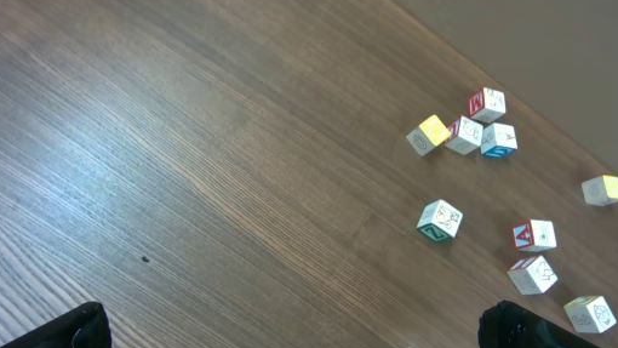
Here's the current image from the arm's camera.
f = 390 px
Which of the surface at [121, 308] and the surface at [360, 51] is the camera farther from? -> surface at [360, 51]
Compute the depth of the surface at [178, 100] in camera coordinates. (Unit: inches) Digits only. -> 15.8
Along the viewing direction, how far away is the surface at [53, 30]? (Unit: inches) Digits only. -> 15.3
